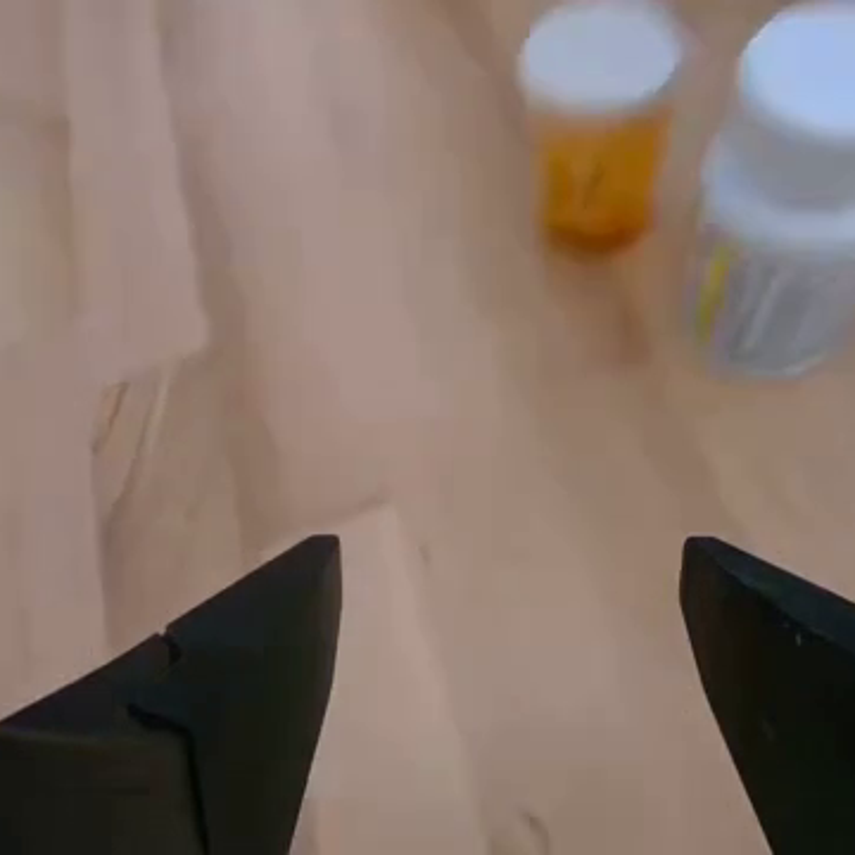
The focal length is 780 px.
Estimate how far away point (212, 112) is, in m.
0.323
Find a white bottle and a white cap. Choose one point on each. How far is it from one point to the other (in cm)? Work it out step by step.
White bottle: pixel (851, 67), depth ≈ 16.1 cm
White cap: pixel (599, 60), depth ≈ 21.3 cm
Difference across the image ≈ 5.0 cm
Depth difference = 21.3 - 16.1 = 5.2 cm
Distance = sqrt(difference across the image^2 + depth difference^2) = sqrt(5.0^2 + 5.2^2) = 7.2 cm
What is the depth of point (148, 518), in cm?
24.3
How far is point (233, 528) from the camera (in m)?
0.237
